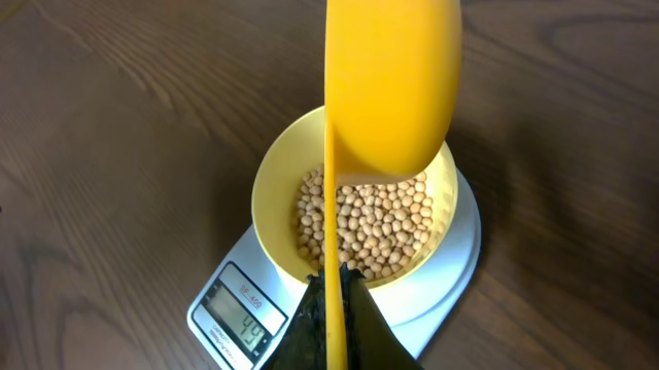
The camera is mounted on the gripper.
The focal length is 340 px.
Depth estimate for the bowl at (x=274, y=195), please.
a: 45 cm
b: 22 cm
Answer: b
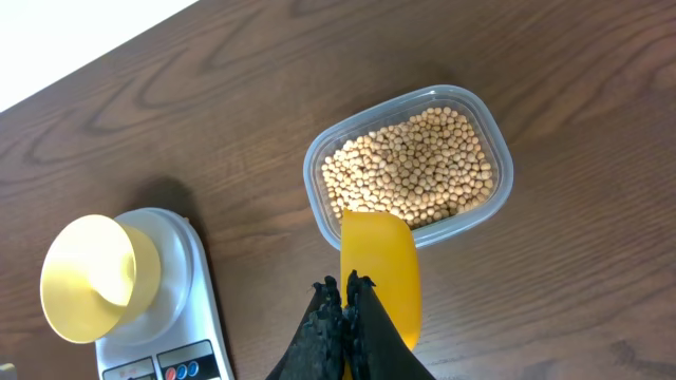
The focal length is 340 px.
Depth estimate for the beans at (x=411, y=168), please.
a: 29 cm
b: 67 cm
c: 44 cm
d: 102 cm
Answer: a
